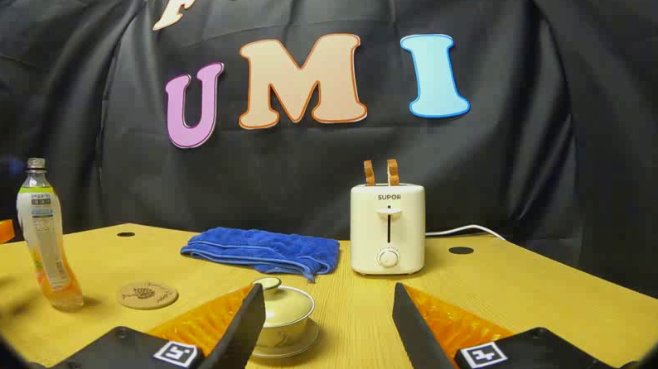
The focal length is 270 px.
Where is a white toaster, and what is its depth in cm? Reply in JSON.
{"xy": [387, 218], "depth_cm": 41.8}
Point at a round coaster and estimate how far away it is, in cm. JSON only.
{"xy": [144, 294], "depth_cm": 28.0}
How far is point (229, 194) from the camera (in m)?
0.815
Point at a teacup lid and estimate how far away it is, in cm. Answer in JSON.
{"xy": [287, 302], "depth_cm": 21.0}
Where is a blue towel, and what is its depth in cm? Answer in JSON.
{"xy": [298, 255], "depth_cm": 48.8}
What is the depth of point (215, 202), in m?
0.822
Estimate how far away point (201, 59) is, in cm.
80.7
